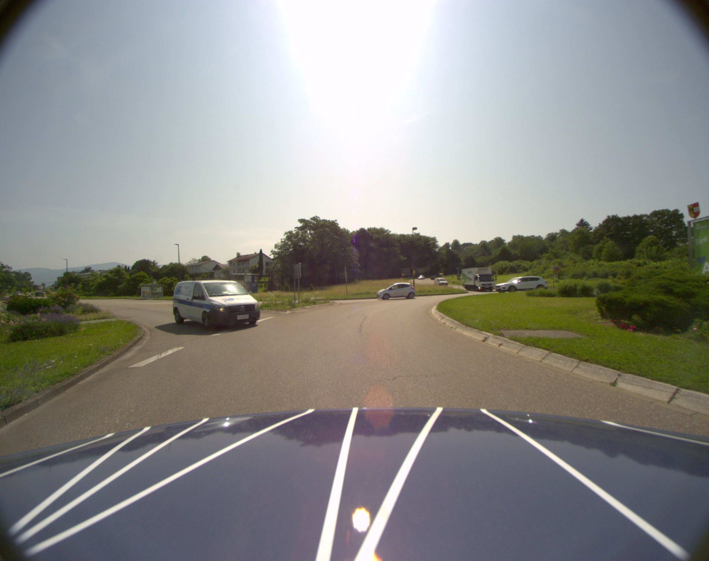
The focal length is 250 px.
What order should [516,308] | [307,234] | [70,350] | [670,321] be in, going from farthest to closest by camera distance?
[307,234] > [516,308] > [70,350] > [670,321]

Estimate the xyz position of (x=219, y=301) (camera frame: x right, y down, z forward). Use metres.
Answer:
(-5.02, 0.67, 9.18)

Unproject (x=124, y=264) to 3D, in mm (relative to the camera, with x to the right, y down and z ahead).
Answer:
(-59847, -4772, 64454)

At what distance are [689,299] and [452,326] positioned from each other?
16.6 ft

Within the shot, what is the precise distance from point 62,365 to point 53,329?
4708 millimetres

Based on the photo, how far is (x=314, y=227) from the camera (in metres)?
74.9

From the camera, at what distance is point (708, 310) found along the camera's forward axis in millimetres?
5086

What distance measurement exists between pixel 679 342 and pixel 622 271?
50.7 m

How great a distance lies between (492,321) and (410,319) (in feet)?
10.3

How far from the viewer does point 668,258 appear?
49470mm

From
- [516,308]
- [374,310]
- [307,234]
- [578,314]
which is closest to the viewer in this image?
[578,314]

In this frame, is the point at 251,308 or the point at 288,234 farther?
the point at 288,234

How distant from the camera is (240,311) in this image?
357 inches

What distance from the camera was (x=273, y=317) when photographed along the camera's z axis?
42.7 feet

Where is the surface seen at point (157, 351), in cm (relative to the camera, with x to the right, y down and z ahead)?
(-540, 186, 679)

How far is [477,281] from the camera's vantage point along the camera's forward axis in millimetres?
35837

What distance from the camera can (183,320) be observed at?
34.0ft

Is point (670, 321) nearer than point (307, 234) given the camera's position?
Yes

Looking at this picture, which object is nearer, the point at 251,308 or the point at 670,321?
the point at 670,321

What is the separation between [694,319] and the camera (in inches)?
210

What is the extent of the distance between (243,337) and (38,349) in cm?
507

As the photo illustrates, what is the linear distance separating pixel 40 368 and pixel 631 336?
512 inches

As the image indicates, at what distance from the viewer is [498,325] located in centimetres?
735
